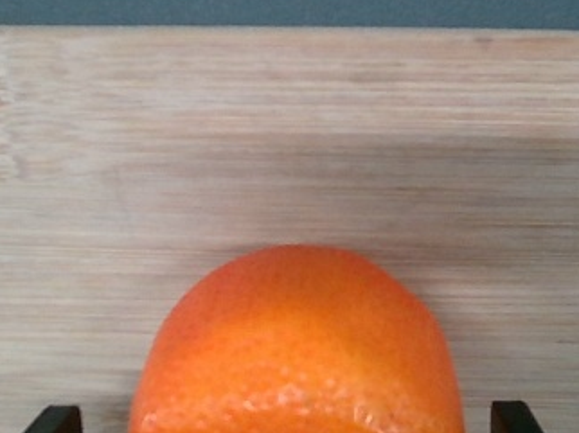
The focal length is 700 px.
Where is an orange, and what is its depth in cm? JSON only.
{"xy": [299, 424], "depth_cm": 11.8}
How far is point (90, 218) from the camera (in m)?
0.166
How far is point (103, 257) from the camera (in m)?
0.168
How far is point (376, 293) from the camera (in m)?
0.143
